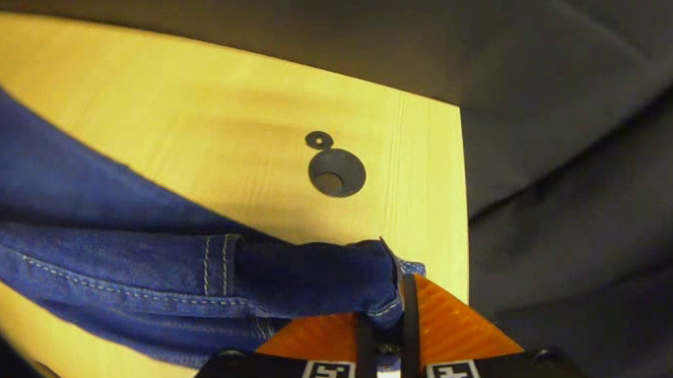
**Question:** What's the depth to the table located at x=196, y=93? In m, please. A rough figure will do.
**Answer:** 0.38

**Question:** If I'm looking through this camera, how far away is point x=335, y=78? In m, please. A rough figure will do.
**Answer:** 0.43

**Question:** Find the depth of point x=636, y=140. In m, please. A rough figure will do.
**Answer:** 0.32

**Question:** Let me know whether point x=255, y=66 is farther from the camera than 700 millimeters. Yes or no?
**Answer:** No

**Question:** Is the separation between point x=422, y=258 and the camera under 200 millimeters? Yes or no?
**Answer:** No

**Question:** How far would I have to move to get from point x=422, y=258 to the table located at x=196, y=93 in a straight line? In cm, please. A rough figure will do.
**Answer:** 37

